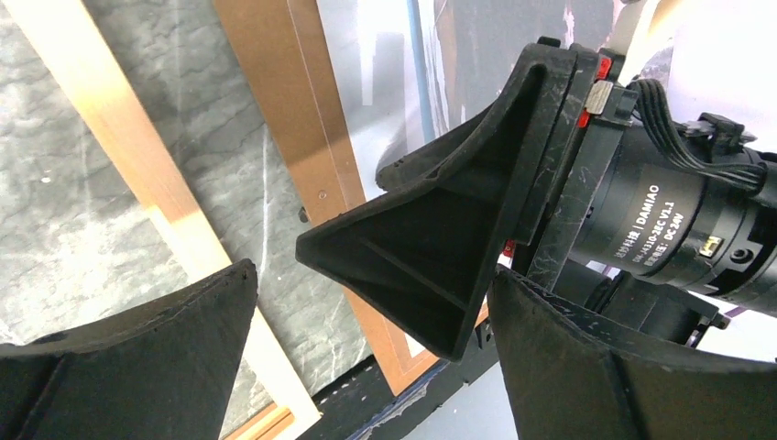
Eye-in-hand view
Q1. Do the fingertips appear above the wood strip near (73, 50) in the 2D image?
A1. No

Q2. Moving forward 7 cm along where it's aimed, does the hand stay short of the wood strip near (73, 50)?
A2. No

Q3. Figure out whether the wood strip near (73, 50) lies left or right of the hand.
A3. Left

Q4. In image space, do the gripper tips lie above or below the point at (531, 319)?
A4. Above

